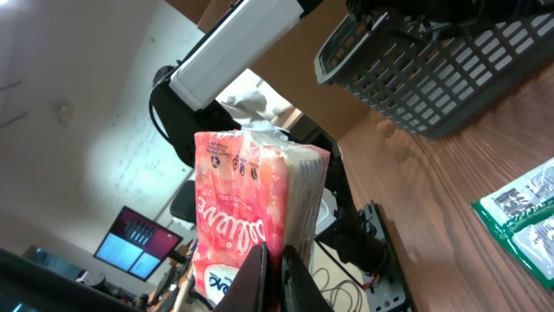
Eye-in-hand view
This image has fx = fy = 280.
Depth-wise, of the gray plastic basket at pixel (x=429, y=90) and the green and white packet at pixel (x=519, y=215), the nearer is the green and white packet.
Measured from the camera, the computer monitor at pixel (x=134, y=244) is 156.0 cm away.
